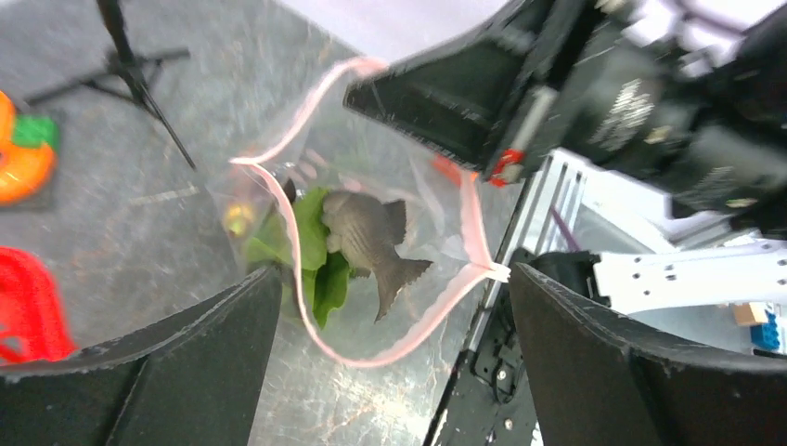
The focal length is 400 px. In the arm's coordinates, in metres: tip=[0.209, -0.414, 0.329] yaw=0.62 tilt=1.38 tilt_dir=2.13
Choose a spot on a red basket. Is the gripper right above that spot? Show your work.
Red basket: at (31, 311)
Going straight down, the gripper lands at: (303, 379)
Offset right in the image ≈ -0.143 m
Offset up in the image ≈ -0.005 m, ignoring height (the point only appears above the landing spot because of the viewpoint)
Image right, in the arm's axes = (cos(yaw), sin(yaw)) = (cos(0.62), sin(0.62)) = (0.814, 0.581)
Image up, in the arm's axes = (-sin(yaw), cos(yaw)) = (-0.581, 0.814)
Move = offset right * image right + offset up * image up = -0.143 * (0.814, 0.581) + (-0.005) * (-0.581, 0.814) = (-0.113, -0.087) m
Target = tip + move = (0.209, -0.414) + (-0.113, -0.087) = (0.096, -0.501) m
Distance to move = sqrt((-0.113)^2 + (-0.087)^2) = 0.143 m
Lined up (within 0.02 m)? 0.143 >= 0.02, so no
